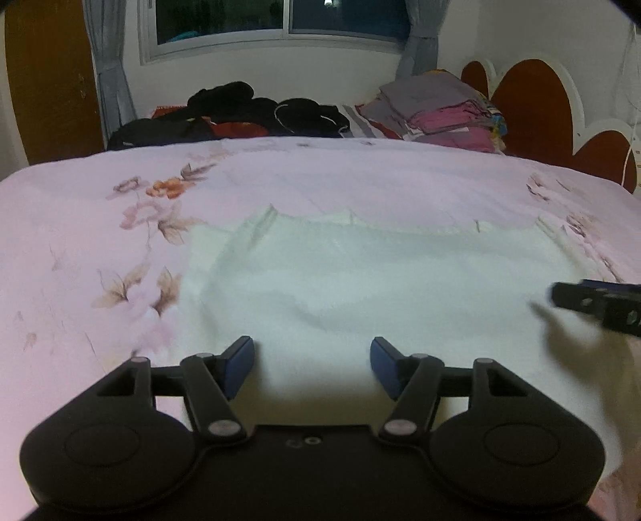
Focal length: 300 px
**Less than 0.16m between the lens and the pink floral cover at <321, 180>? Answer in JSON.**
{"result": false}

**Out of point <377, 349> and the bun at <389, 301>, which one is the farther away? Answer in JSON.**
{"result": null}

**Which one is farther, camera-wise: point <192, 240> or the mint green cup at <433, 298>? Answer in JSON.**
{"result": null}

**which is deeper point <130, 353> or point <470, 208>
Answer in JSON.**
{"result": "point <470, 208>"}

